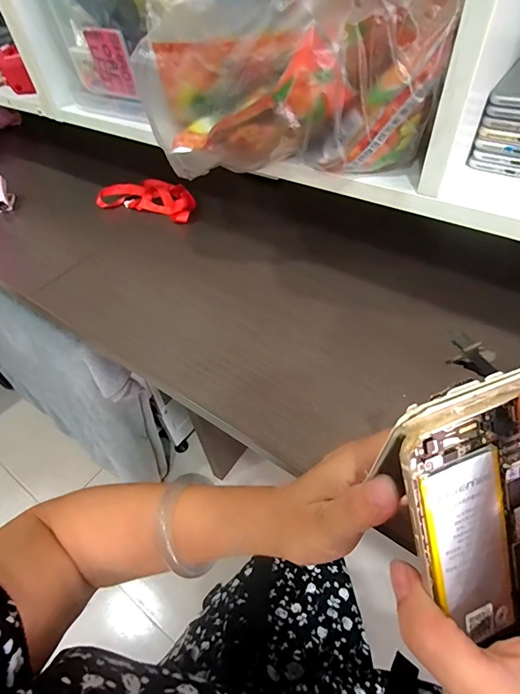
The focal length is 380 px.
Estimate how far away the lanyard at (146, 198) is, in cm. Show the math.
Edges: (101, 189), (195, 207)
Real size ≈ 14.8 cm
Size in the image = √((195 - 101)² + (207 - 189)²) = 96 px
Distance from the camera = focal length × real size / size in the image = 380 × 14.8 / 96 = 58.6 cm
